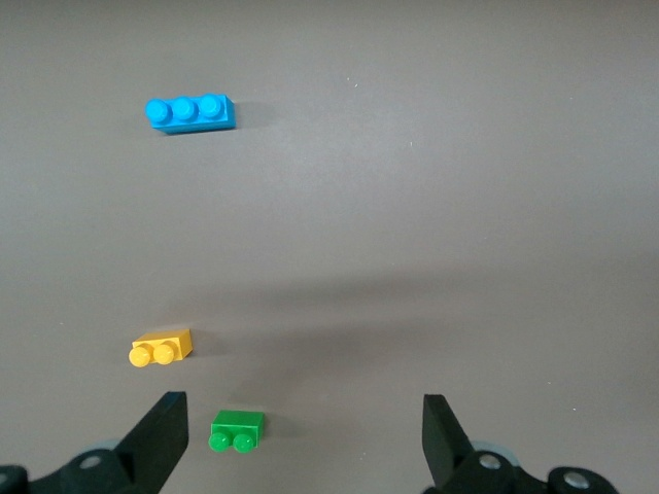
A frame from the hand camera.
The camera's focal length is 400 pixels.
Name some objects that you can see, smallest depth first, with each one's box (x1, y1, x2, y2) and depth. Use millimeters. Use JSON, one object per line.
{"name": "blue toy brick", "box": [145, 94, 236, 134], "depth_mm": 464}
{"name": "yellow toy brick", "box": [129, 328, 193, 367], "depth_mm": 498}
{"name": "green toy brick", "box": [208, 410, 265, 453], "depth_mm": 522}

